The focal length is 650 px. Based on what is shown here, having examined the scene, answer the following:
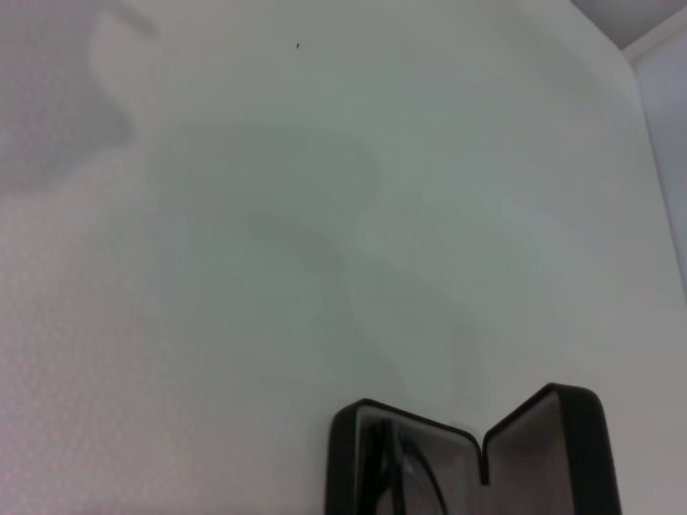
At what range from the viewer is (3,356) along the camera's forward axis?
0.547 ft

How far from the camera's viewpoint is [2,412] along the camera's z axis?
16.2 centimetres
